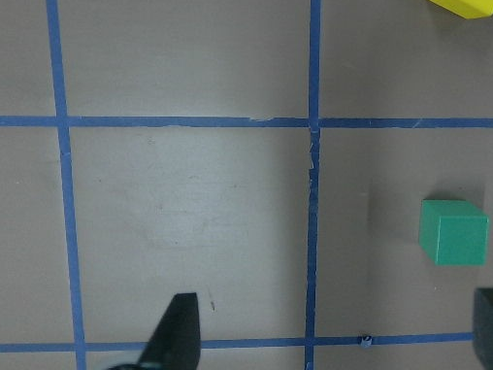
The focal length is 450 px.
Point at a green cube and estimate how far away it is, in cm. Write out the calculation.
Position in the image: (453, 233)
Opposite edges: (419, 231), (487, 233)
Size in pixels = sqrt((487 - 419)^2 + (233 - 231)^2) = 68 px
Real size ≈ 6.6 cm
Distance = focal length * real size / size in pixels = 450 * 6.6 / 68 = 43.7 cm
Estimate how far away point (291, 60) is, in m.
0.431
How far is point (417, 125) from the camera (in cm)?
45.1
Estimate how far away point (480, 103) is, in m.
0.451
